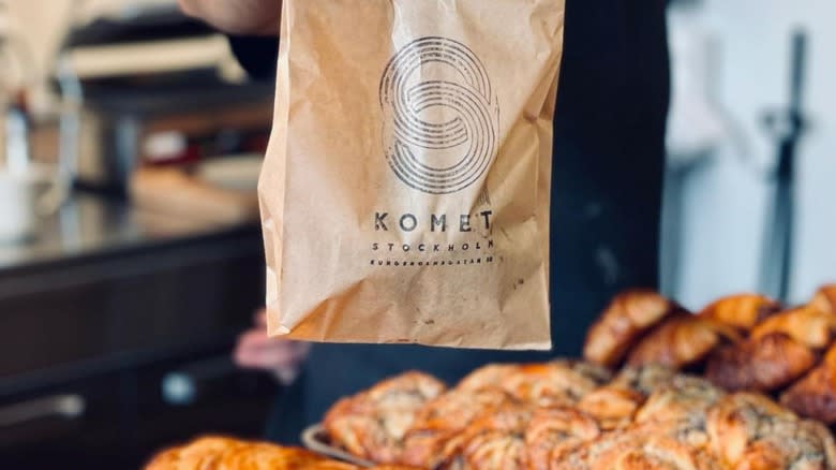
[INFO] the glazed pastry located at (538, 381) max extent: 0.3 feet
[INFO] depth to the glazed pastry located at (538, 381): 4.1 feet
